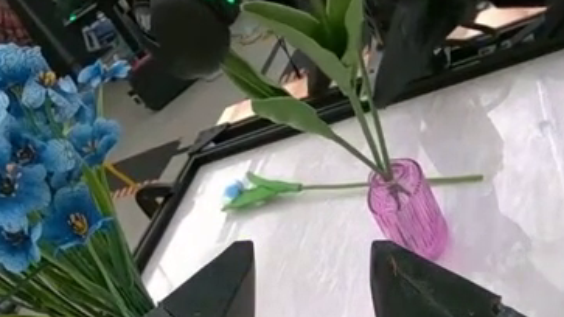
Question: With the gripper at the image centre, which of its sides is less likely to bump the pink vase, right or left?
Answer: left

Question: Scanning the camera image from right to left, does the pink vase show up earlier than the gripper?
Answer: yes

